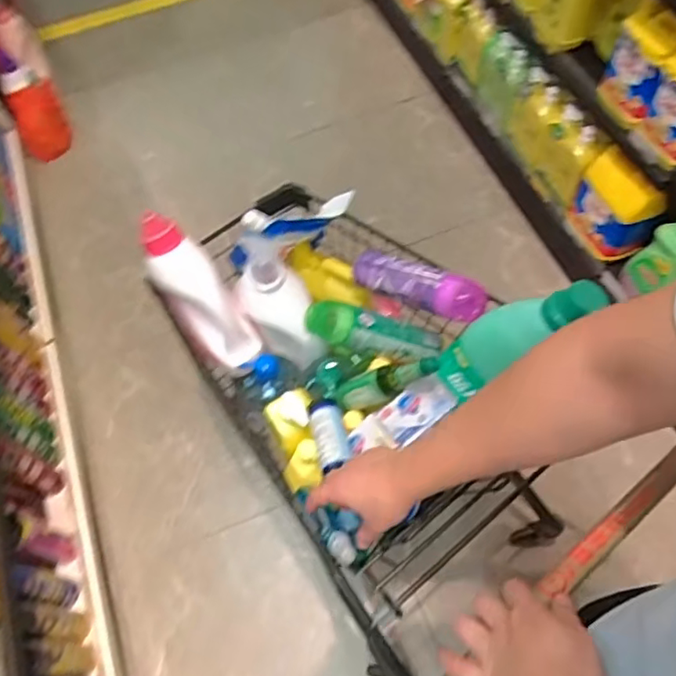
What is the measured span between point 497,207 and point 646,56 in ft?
2.517

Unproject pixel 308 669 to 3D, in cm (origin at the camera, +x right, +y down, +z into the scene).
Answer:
(-6.8, 75.9, 135.3)

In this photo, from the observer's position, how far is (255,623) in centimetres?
138.5

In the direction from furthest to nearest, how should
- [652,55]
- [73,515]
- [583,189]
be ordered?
[583,189] → [73,515] → [652,55]

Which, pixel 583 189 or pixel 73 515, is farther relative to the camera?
pixel 583 189

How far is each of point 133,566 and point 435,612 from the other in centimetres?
72.5

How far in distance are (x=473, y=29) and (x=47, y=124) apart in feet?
4.891

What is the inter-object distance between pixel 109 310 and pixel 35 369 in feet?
1.834

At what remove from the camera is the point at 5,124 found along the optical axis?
2025mm

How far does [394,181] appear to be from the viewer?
6.454 feet

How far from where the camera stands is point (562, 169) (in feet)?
5.241

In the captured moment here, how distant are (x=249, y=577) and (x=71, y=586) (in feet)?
1.301

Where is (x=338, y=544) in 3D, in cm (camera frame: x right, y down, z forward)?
(0.1, 23.7, 67.8)

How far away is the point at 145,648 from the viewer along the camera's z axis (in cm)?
133.0

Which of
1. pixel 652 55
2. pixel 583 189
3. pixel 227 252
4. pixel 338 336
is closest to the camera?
pixel 338 336

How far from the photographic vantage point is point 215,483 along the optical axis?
1.576m

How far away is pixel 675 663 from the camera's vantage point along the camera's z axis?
406mm

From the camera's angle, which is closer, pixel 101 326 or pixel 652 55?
pixel 652 55

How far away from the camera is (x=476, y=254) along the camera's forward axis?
181.0 centimetres

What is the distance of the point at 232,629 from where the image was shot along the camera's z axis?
137.2 cm

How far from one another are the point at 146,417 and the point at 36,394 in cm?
40.6

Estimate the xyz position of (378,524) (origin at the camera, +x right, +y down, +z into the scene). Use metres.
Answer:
(0.045, 0.205, 0.646)

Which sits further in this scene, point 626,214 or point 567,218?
point 567,218
